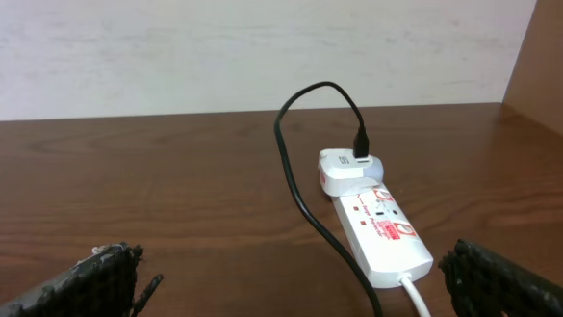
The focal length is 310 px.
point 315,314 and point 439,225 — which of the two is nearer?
point 315,314

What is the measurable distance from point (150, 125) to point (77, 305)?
539mm

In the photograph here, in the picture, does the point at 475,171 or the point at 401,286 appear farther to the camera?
the point at 475,171

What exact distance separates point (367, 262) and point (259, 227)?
122 millimetres

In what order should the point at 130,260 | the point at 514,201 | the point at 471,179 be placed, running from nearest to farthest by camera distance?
1. the point at 130,260
2. the point at 514,201
3. the point at 471,179

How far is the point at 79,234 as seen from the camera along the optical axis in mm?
338

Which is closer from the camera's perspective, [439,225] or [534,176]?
[439,225]

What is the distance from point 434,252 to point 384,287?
0.079m

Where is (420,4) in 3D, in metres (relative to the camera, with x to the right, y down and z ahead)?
(0.251, -0.279, 0.557)

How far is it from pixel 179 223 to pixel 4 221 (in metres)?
0.202

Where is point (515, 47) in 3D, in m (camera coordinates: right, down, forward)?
(0.475, -0.225, 0.621)

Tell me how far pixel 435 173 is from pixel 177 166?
0.369 meters

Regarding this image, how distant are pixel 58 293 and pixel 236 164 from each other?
1.270ft

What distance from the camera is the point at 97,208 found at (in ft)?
1.224

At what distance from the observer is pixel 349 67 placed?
0.605 meters

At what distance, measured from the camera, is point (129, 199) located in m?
0.387

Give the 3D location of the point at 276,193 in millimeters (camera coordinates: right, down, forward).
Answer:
(-6, 44, 397)

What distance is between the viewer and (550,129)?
1.846 ft

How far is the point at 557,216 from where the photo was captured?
364 millimetres

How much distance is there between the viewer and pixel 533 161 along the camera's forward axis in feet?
1.541

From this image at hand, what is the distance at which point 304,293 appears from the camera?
0.275 metres

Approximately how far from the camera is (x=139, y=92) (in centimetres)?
58.2

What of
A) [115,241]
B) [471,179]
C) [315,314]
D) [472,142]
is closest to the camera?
[315,314]
